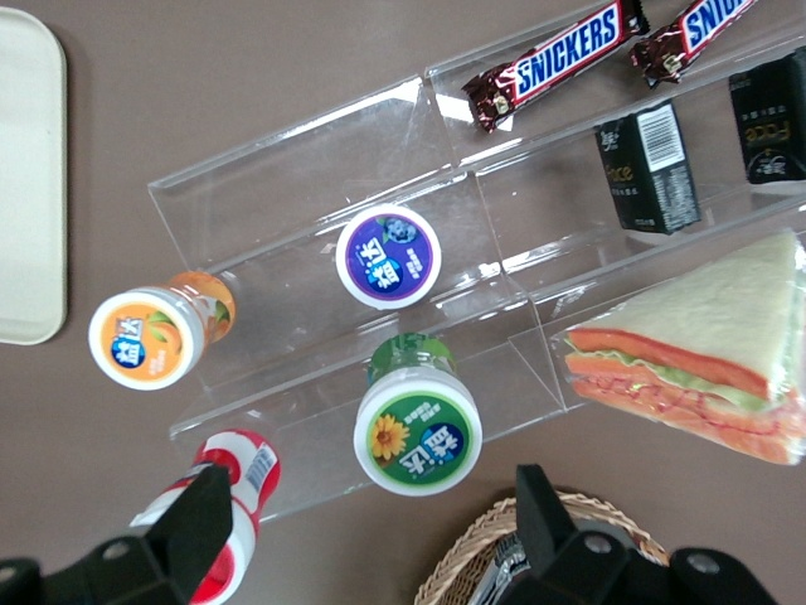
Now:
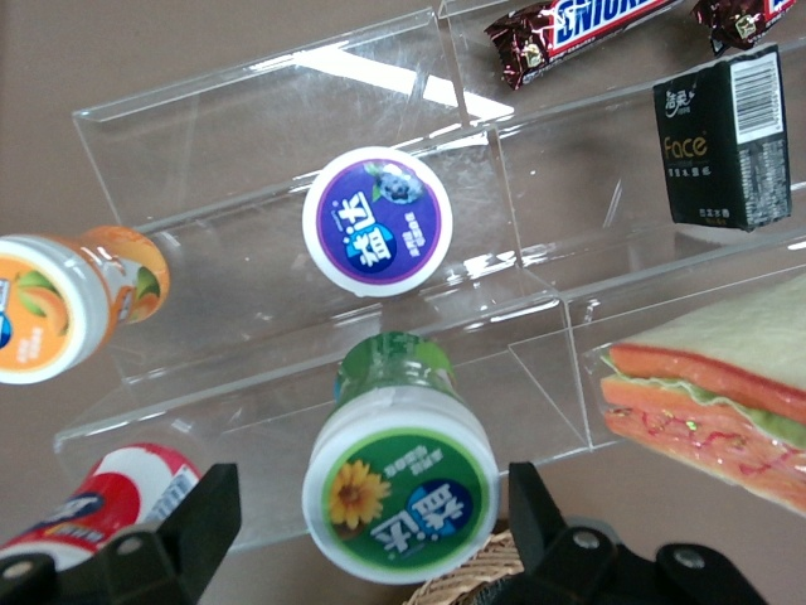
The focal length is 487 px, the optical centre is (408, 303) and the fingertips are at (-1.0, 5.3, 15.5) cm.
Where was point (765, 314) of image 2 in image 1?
[671, 297]
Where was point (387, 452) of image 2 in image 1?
[405, 408]
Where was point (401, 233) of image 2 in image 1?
[405, 263]
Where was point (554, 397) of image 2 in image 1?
[540, 375]
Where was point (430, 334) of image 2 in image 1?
[434, 333]
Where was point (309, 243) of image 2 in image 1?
[341, 275]
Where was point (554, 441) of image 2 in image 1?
[537, 407]
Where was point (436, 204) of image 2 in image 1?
[427, 240]
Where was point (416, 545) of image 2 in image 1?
[429, 468]
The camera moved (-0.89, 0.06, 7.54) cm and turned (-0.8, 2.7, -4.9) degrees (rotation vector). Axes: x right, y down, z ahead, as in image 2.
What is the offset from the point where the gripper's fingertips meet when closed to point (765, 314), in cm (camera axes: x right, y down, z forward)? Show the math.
Same point in image 1: (671, 297)
Lens distortion: small
With the camera's turn undone = (671, 297) rotated by (0.8, -2.7, 4.9) degrees = (642, 311)
Shift in x = 642 - 765 = -123 px
Pixels from centre = 642 - 408 = 234 px
Depth = (focal length · move right - pixels from centre · move ahead) / shift = (487 · (-0.89) - 234 · 7.54) / (-123) = (-433.43 - 1764.36) / (-123) = -2197.79 / (-123) = 17.9 cm
Right of the camera ≈ 13.3 cm
Down from the camera ≈ 0.4 cm
From the fingertips = (right, down, depth) - fingertips = (13.3, 0.4, 17.9) - (-1.0, 5.3, 15.5) = (14.3, -4.9, 2.4) cm
Between the fingers? no
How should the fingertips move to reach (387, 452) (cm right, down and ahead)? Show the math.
Same point in image 1: (405, 408)
Lens distortion: small
With the camera's turn undone = (405, 408) rotated by (0.8, -2.7, 4.9) degrees = (373, 399)
Shift in y = 399 - 452 = -53 px
Pixels from centre = 399 - 303 = 96 px
Depth = (focal length · move down - pixels from centre · move ahead) / shift = (487 · 0.06 - 96 · 7.54) / (-53) = (29.22 - 723.84) / (-53) = -694.62 / (-53) = 13.1 cm
Right of the camera = (x - centre x) · depth / focal length = (387 - 408) · 13.1 / 487 = -0.6 cm
Down from the camera = (y - centre y) · depth / focal length = (452 - 303) · 13.1 / 487 = 4.0 cm
From the fingertips = (right, down, depth) - fingertips = (-0.6, 4.0, 13.1) - (-1.0, 5.3, 15.5) = (0.4, -1.3, -2.4) cm
Between the fingers? maybe
